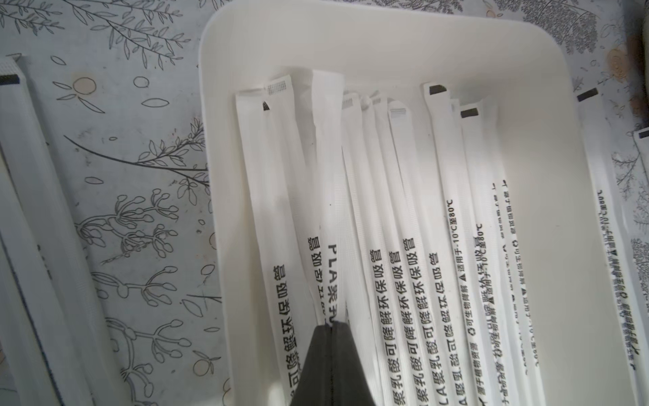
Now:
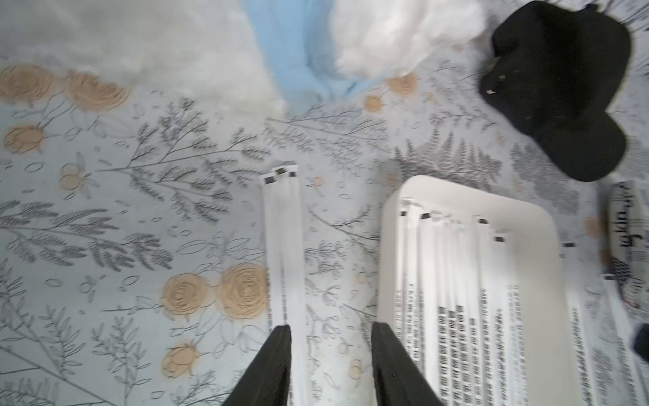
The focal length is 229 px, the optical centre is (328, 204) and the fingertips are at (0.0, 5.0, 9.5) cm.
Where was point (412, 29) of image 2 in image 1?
out of view
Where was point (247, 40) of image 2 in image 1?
out of view
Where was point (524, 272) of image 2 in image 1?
[515, 154]
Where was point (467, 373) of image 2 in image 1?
[432, 340]
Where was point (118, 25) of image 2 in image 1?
out of view
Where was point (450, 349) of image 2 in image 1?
[399, 312]
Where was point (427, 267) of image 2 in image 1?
[339, 191]
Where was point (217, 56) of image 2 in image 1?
out of view
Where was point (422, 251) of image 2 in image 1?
[322, 164]
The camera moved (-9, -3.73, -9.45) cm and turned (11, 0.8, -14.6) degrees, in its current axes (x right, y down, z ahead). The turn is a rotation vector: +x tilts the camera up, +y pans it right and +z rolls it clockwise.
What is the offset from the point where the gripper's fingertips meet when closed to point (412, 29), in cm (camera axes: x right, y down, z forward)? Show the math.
In image 1: out of view, so can't triangulate
Depth ~ 10.5 cm
Right of the camera ~ 3.9 cm
Down from the camera ~ -7.5 cm
From the fingertips = (right, down, depth) - fingertips = (3.9, -7.5, 10.5) - (0.0, 5.0, 9.5) = (3.9, -12.5, 1.0) cm
Between the fingers? no
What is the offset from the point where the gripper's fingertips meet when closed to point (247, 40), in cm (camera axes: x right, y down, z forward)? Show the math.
In image 1: out of view, so can't triangulate
Depth ~ 12.6 cm
Right of the camera ~ -4.5 cm
Down from the camera ~ -8.5 cm
From the fingertips = (right, down, depth) - fingertips = (-4.5, -8.5, 12.6) - (0.0, 5.0, 9.5) = (-4.5, -13.5, 3.1) cm
Between the fingers? no
